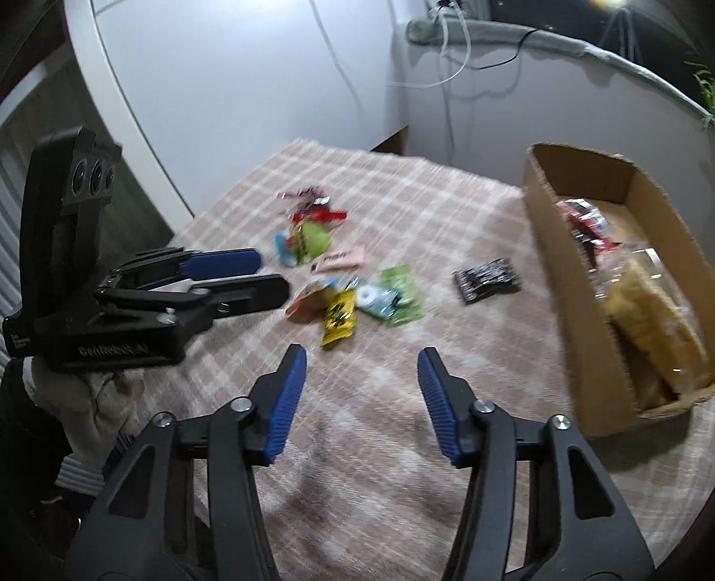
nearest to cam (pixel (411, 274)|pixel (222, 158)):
pixel (411, 274)
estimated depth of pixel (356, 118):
21.1 inches
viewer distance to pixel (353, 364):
7.0 inches
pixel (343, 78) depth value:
17.8 inches
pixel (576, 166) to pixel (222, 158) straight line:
18.5 inches
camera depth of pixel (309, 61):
14.7 inches
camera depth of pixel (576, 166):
8.1 inches
